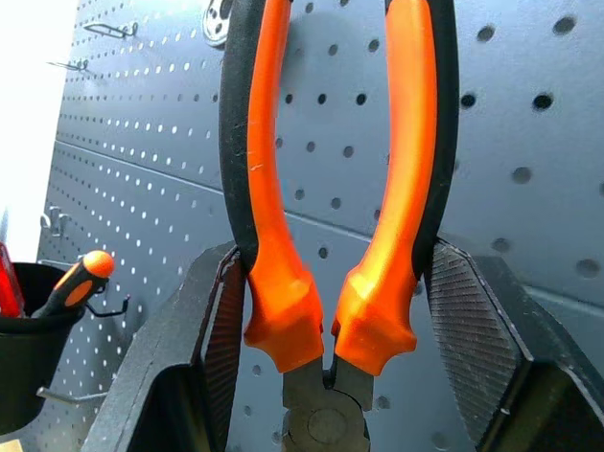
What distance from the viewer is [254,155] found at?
0.254 ft

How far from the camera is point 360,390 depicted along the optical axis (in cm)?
9.0

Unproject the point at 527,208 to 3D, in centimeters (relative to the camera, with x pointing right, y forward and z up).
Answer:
(7.8, 13.1, 0.6)

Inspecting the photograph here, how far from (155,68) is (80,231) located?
222 mm

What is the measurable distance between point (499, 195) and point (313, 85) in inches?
4.24

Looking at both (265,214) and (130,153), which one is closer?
(265,214)

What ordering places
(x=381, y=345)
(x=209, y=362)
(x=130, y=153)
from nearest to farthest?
1. (x=209, y=362)
2. (x=381, y=345)
3. (x=130, y=153)

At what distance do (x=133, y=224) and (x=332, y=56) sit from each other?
237mm

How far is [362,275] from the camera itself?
0.087 metres

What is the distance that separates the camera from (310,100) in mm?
197

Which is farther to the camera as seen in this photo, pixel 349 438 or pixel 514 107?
pixel 514 107

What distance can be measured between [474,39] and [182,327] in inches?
5.80

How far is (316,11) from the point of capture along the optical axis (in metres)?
0.196

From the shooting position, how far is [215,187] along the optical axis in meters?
0.252

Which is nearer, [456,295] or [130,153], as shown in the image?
[456,295]

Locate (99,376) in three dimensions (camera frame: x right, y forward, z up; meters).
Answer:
(-0.194, 0.356, -0.145)

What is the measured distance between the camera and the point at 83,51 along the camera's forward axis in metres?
0.485

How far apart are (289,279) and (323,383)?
28mm

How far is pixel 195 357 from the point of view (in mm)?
60

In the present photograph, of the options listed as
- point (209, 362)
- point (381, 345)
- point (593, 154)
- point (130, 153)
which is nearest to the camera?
point (209, 362)

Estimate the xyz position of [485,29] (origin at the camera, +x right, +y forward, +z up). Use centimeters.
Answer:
(6.9, 14.1, 7.4)

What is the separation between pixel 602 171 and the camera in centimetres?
11.7

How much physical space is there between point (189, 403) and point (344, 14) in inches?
7.28
